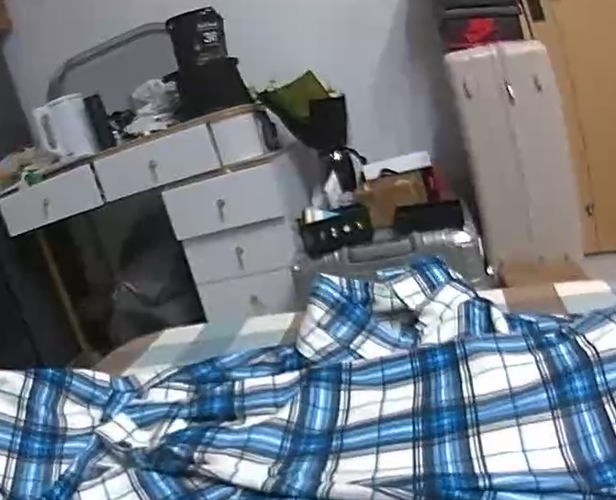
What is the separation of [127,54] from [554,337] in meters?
1.796

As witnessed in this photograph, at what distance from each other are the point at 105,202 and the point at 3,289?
18.90 inches

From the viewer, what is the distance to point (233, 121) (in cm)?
153.2

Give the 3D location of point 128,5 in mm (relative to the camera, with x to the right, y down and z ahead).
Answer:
(-573, -905, 1835)

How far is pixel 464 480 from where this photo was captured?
0.309 m

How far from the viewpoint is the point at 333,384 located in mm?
455

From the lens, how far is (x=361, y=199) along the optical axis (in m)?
1.397

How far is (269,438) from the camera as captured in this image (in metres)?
0.402

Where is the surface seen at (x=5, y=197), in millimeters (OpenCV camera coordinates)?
(-907, -194, 1563)

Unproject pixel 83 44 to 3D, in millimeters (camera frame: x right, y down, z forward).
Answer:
(-768, -795, 1890)

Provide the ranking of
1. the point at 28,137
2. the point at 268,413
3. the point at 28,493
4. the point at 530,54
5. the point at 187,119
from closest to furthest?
the point at 28,493 → the point at 268,413 → the point at 530,54 → the point at 187,119 → the point at 28,137

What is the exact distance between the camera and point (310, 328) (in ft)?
1.721

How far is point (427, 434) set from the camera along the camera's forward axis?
14.41 inches

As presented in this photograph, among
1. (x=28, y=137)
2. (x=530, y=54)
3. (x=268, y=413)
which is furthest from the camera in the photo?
(x=28, y=137)

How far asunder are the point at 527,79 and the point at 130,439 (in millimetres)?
1274

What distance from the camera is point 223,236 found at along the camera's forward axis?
158.5 cm

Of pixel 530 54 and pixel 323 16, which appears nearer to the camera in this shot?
pixel 530 54

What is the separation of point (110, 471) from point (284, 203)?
118.9cm

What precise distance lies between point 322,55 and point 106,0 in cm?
79.0

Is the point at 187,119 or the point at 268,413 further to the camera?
the point at 187,119

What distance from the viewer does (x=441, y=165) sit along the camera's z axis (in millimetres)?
1872

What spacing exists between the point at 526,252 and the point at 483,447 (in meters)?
1.191
